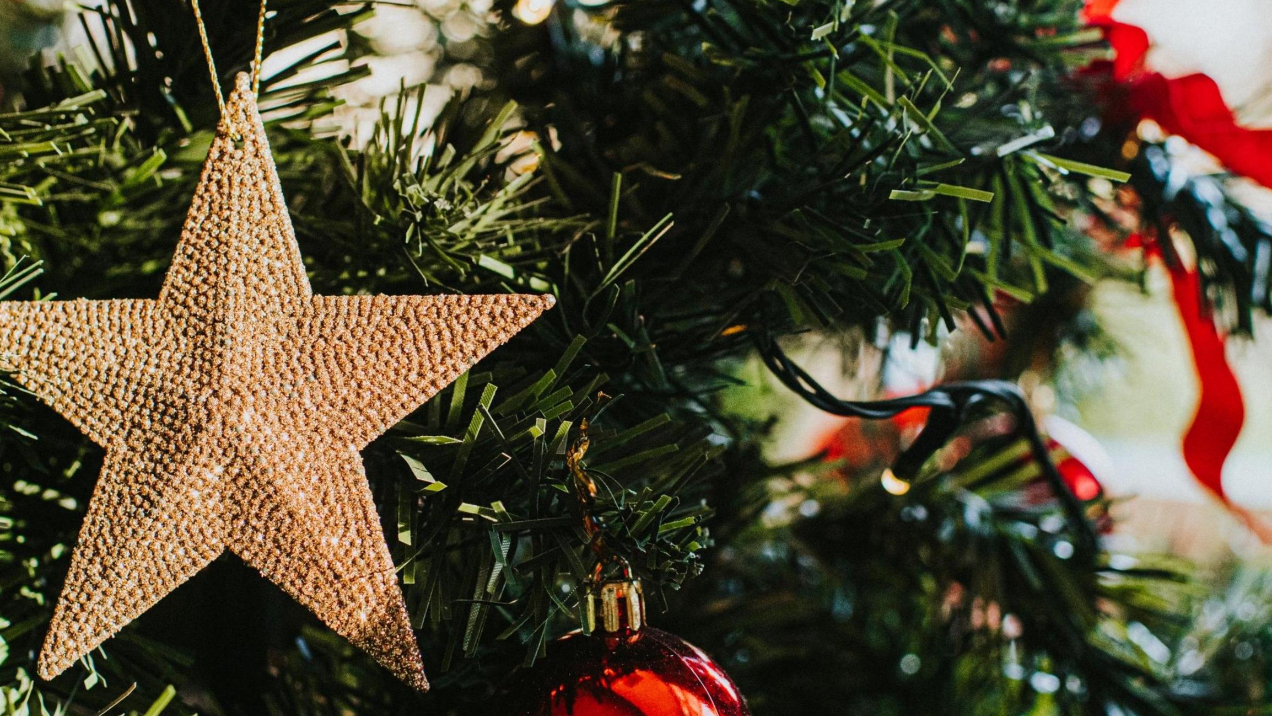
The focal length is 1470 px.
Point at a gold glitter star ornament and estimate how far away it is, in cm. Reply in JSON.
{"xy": [238, 415], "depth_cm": 30.7}
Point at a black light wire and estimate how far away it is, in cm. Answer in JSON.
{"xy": [943, 425], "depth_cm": 37.3}
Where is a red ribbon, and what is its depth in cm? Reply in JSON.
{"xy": [1201, 128], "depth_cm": 39.1}
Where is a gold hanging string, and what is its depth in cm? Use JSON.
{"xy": [196, 7], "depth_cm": 29.3}
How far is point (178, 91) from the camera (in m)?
0.36
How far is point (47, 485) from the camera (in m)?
0.33
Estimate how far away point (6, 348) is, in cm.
30.1
